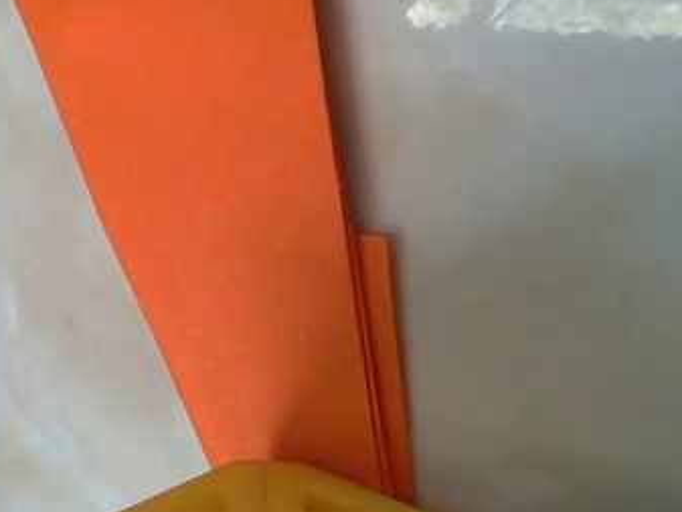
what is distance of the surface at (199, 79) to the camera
About 8.6 cm.
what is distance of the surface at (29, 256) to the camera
About 12.0 cm.
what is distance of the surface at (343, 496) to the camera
About 8.2 cm.
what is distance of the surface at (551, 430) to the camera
About 7.4 cm.
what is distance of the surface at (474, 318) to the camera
About 7.6 cm.
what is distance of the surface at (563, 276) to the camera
About 7.0 cm.
